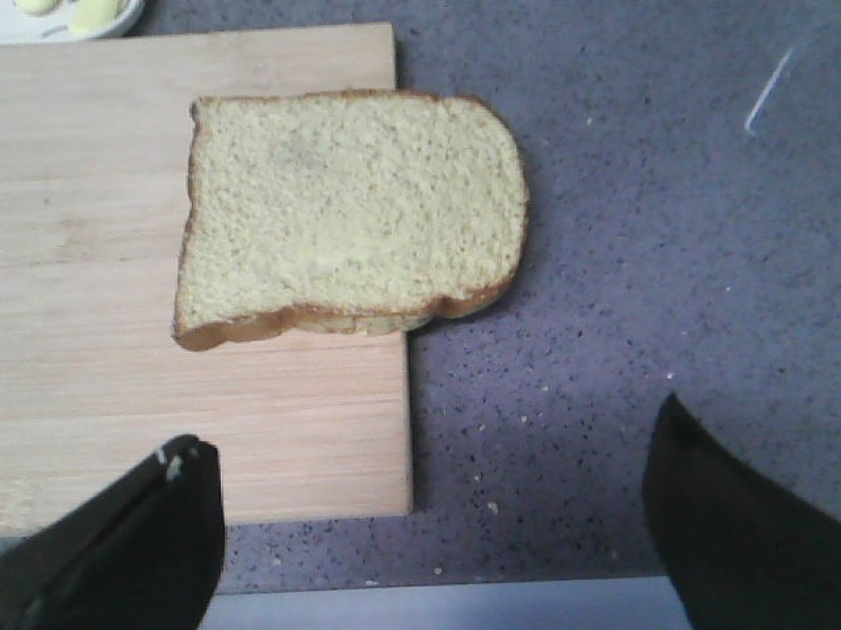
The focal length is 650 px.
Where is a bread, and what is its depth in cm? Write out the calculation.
Location: (351, 210)
Edge pixels: (186, 224), (525, 210)
Span in the image = sqrt((525 - 186)^2 + (224 - 210)^2) = 339 px
True span ≈ 13.9 cm
Depth = focal length * true span / span in the image = 650 * 13.9 / 339 = 26.7 cm
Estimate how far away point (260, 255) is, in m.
0.260
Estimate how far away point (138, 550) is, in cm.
8.0
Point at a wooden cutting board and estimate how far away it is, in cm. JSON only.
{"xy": [305, 412], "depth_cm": 25.0}
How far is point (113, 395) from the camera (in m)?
0.255
